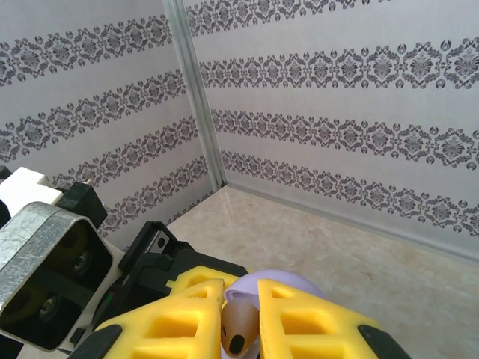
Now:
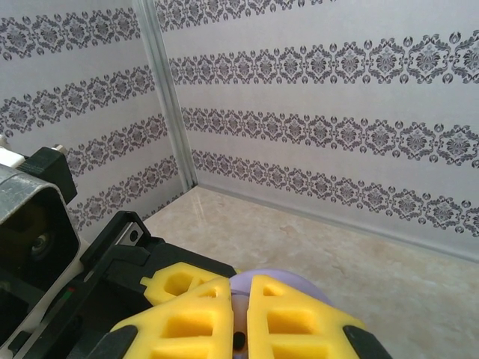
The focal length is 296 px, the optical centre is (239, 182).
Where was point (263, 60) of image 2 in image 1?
[293, 64]
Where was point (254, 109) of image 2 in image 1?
[282, 112]
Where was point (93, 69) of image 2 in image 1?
[129, 76]
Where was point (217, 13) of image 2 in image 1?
[246, 17]
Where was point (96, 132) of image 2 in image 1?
[132, 135]
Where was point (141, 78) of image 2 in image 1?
[172, 83]
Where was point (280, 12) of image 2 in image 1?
[310, 16]
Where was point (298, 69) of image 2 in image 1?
[328, 74]
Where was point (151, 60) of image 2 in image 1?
[182, 64]
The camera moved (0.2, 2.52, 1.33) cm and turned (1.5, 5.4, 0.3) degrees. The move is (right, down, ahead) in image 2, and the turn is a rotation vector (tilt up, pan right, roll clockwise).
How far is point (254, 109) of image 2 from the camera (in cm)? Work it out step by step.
In image 1: (282, 112)
Lens distortion: small
Corrected for the turn = (282, 112) rotated by (-1.5, -5.4, -0.3) degrees = (253, 121)
Shift in y = 121 - 109 = 12 px
Pixels from centre = 121 - 182 = -61 px
Depth = (focal length * move down - pixels from centre * move ahead) / shift = (296 * 2.52 - (-61) * 1.33) / 12 = (745.92 - (-81.13)) / 12 = 827.05 / 12 = 68.9 cm
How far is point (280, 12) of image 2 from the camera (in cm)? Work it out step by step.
In image 1: (310, 16)
Lens distortion: small
Corrected for the turn = (310, 16) rotated by (-1.5, -5.4, -0.3) degrees = (279, 29)
Shift in y = 29 - 12 = 17 px
Pixels from centre = 29 - 182 = -153 px
Depth = (focal length * move down - pixels from centre * move ahead) / shift = (296 * 2.52 - (-153) * 1.33) / 17 = (745.92 - (-203.49)) / 17 = 949.41 / 17 = 55.8 cm
